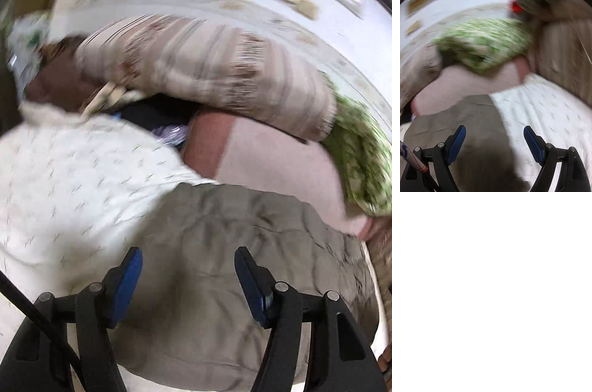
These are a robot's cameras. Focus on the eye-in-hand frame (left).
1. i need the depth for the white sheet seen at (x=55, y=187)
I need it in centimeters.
27.7 centimeters
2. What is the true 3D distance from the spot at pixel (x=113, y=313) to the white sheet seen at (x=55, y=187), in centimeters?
32.3 centimeters
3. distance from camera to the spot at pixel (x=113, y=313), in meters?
0.062 meters
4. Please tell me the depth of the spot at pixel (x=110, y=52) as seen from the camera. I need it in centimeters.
34.4 centimeters
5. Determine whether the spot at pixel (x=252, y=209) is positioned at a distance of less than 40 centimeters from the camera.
Yes
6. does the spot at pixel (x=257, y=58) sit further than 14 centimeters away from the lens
Yes
